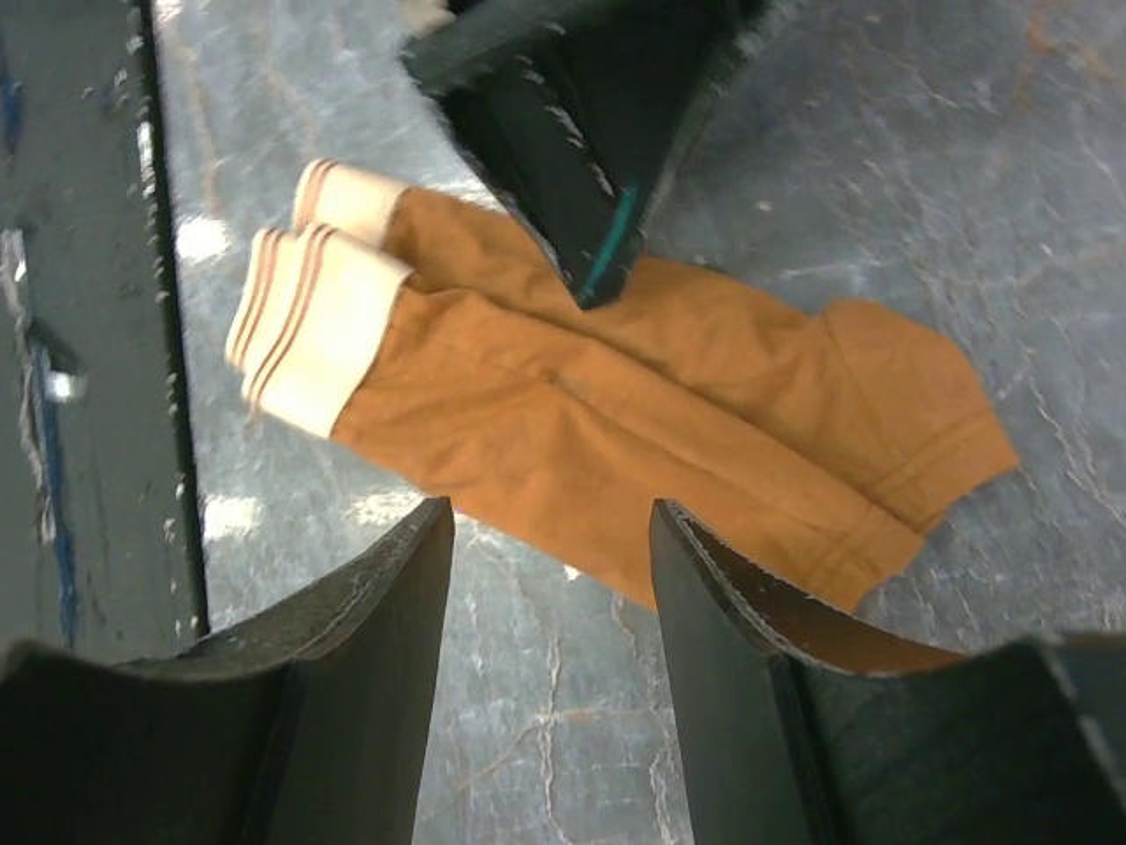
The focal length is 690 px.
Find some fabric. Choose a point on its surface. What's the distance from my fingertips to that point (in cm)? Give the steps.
Where the fingertips would meet: pixel (550, 520), depth: about 14.9 cm
Fabric: pixel (822, 435), depth: about 20.5 cm
Forward = object depth - fingertip depth = 20.5 - 14.9 = 5.6 cm
Right of the fingertips: about 8.0 cm
Down from the fingertips: about -1.7 cm
Distance = sqrt(forward^2 + right^2 + down^2) = sqrt(5.6^2 + 8.0^2 + (-1.7)^2) = 9.9 cm
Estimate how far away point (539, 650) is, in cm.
24.6
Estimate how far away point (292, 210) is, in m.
0.252
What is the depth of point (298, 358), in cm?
22.7
